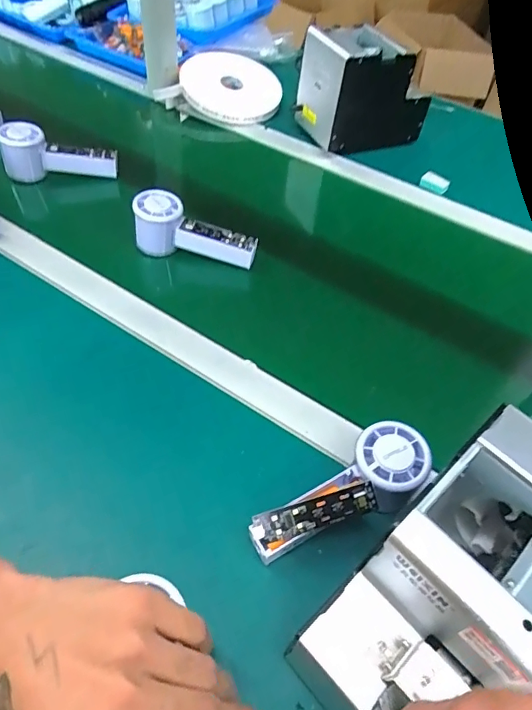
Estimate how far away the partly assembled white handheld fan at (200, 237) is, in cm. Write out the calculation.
Opposite edges: (134, 223), (257, 240)
Physical span ≈ 15.2 cm
Span in pixels = √((257 − 134)² + (240 − 223)²) = 124 px
Focal length ≈ 480 px
Distance = focal length × physical span / span in pixels = 480 × 15.2 / 124 = 58.8 cm
